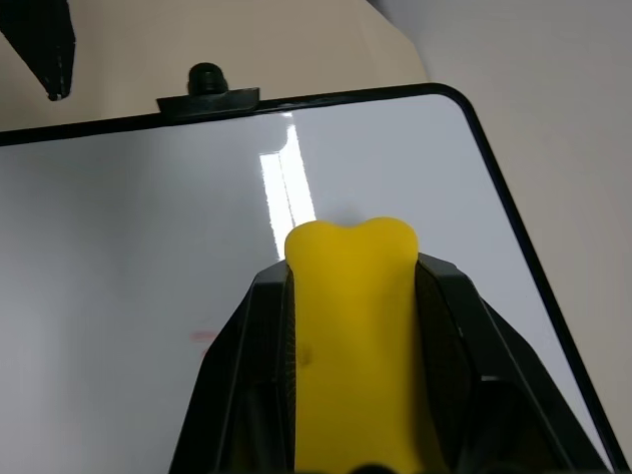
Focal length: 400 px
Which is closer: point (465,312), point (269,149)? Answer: point (465,312)
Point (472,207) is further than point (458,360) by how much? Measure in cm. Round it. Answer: 6 cm
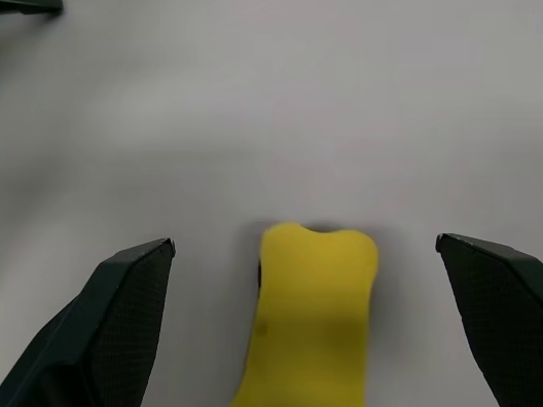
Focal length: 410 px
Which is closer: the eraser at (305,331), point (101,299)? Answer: point (101,299)
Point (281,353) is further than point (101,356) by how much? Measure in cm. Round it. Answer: 5 cm
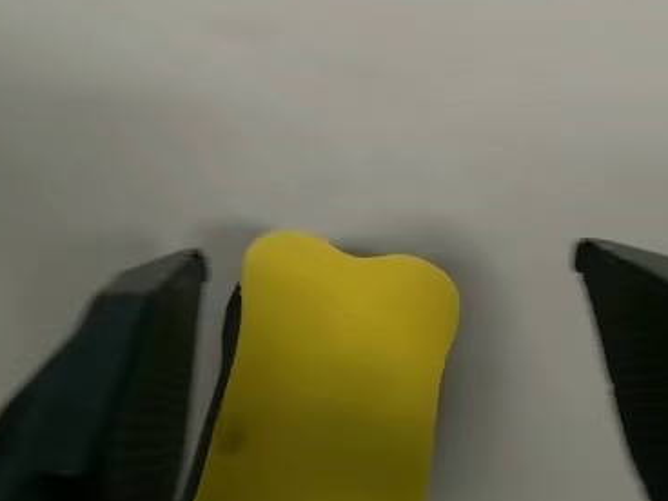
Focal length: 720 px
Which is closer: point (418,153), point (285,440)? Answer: point (285,440)
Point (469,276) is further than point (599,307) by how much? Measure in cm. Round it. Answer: 4 cm
